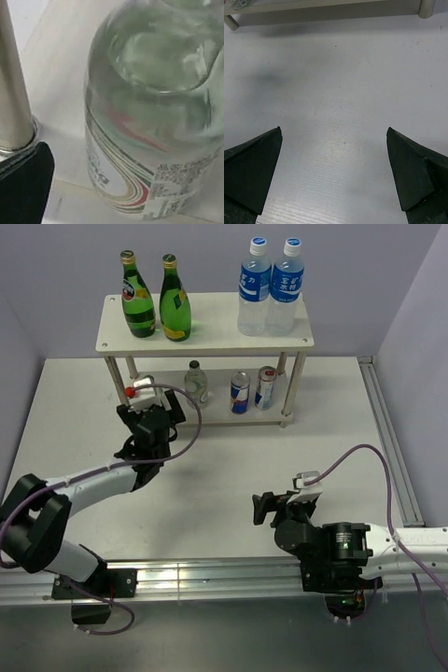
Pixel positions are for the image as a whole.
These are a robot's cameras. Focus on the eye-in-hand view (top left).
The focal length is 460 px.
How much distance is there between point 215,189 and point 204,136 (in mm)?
106

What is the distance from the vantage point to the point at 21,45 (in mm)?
391

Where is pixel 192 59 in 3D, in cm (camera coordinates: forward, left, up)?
(14.8, -2.6, 1.7)

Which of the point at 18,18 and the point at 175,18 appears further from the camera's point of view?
the point at 18,18

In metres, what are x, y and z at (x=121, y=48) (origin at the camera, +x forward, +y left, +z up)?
(0.156, -0.003, 0.022)

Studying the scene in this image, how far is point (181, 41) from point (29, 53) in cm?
18.0

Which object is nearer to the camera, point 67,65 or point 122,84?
point 122,84

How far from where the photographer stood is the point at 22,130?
26.0 centimetres

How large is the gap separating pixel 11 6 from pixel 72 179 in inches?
8.11

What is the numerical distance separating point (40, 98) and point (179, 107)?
0.492 ft

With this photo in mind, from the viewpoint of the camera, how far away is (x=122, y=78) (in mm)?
158

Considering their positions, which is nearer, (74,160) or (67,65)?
(74,160)

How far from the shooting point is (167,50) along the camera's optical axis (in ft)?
0.48

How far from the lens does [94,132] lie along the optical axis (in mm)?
187

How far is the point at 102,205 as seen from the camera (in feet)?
1.06

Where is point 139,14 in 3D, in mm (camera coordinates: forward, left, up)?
(151, -9, 32)

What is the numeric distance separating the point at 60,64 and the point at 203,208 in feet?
0.42

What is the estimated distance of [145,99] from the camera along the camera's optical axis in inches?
6.19

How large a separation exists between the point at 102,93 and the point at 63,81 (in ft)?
0.44

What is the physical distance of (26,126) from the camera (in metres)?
0.26

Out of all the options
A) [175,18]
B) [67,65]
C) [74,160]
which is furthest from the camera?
[67,65]

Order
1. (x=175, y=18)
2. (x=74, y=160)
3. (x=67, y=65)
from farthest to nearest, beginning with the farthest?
(x=67, y=65) > (x=74, y=160) > (x=175, y=18)

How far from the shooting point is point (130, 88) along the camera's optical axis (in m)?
0.16
